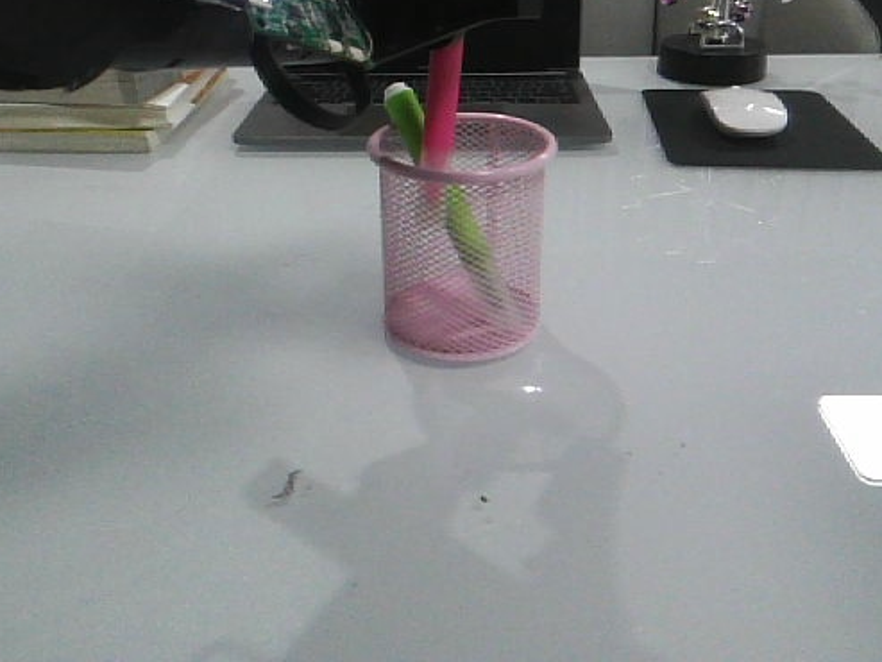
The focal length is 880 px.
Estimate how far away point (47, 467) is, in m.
0.358
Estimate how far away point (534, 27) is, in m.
0.874
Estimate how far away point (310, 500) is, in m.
0.340
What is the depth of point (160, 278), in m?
0.509
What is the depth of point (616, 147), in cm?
70.4
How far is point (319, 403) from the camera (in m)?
0.400
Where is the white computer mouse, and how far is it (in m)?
(745, 111), 0.705 m
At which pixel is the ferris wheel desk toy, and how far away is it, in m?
(716, 49), 0.878 m
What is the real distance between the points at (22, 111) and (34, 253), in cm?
20.4
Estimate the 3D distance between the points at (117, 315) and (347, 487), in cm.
19.6
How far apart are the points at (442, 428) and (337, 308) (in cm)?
12.2
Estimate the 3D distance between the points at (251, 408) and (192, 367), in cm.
4.8
